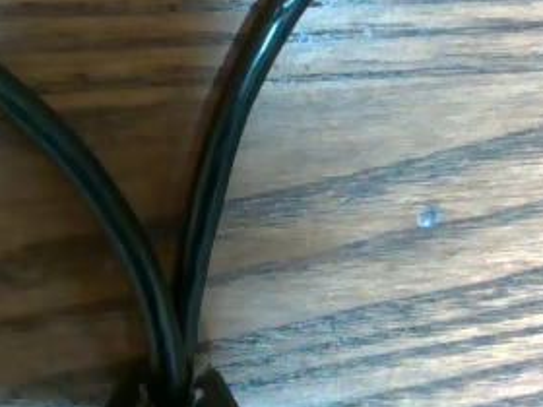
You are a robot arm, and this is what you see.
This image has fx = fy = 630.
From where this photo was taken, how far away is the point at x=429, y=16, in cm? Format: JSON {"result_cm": 9.1}
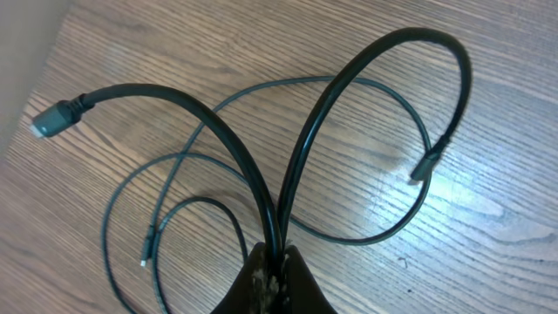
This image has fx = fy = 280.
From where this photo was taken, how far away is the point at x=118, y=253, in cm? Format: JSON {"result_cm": 29.6}
